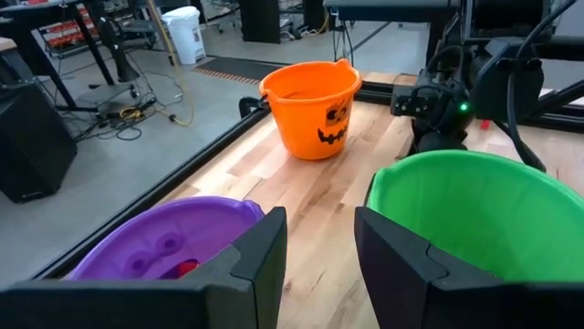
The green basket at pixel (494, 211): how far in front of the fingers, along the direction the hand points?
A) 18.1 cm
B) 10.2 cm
A
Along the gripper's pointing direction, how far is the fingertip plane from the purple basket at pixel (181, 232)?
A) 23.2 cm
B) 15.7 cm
B
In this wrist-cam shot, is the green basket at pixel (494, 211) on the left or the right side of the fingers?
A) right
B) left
A
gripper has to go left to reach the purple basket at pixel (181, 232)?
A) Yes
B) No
A
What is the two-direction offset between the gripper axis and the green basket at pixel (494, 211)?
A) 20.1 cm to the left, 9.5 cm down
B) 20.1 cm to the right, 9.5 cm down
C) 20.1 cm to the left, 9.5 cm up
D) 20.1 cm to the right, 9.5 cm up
B
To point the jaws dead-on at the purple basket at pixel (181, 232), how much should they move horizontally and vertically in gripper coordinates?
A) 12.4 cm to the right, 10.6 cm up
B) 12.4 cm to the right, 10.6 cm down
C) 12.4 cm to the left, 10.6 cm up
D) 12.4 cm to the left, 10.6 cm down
D
